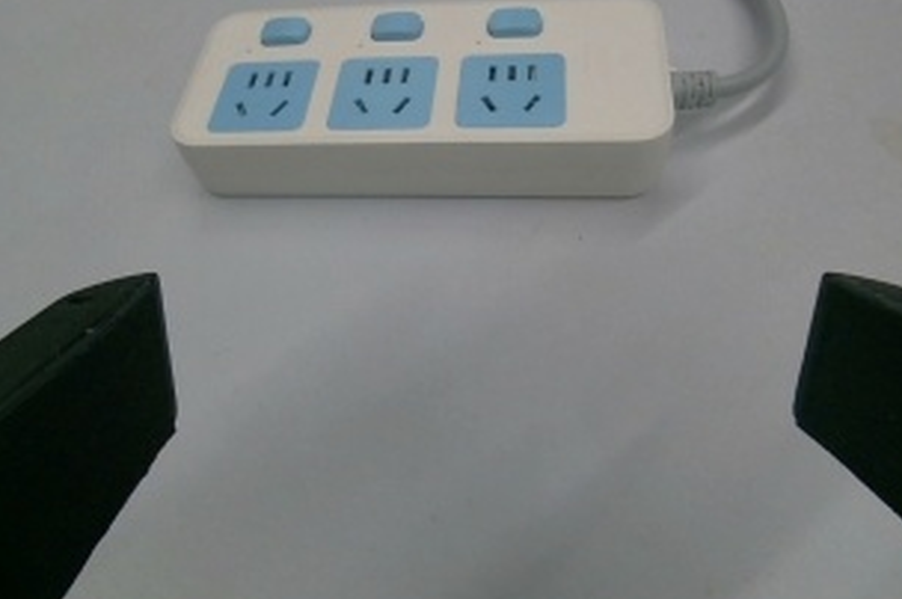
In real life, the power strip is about 6 inches long.
